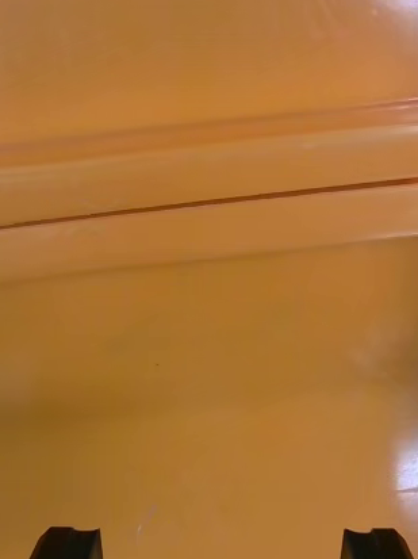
**Question:** Is it pixel (313,219) or pixel (413,295) that's closer to the camera?
**Answer:** Going with pixel (313,219).

**Question:** What is the Euclidean distance between pixel (219,320) and pixel (413,295)? I need it in inches.
**Answer:** ~3.2 inches

**Question:** Pixel (68,395) — depth? I need it in inches.
**Answer:** Estimated at 9.1 inches.

**Question:** Determine whether pixel (226,316) is positioned at a distance of less than 4 inches from the camera.
**Answer:** nope

